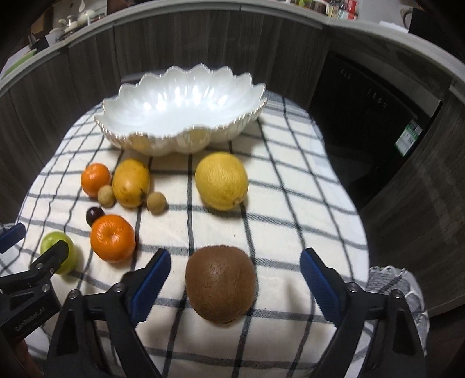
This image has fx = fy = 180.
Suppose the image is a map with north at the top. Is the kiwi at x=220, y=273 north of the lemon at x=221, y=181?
no
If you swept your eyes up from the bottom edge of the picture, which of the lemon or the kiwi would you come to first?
the kiwi
